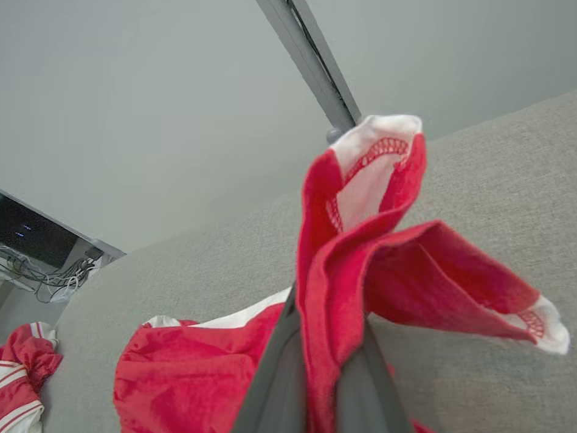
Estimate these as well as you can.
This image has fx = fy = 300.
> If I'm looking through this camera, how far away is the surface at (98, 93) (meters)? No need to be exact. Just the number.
0.64
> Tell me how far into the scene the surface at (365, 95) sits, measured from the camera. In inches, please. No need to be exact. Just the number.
21
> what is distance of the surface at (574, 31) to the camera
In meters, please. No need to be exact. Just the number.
0.40
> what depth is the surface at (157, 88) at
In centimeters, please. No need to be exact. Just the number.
61
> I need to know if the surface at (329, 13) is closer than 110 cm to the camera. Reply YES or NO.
YES
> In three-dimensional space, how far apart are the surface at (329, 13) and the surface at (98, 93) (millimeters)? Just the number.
487
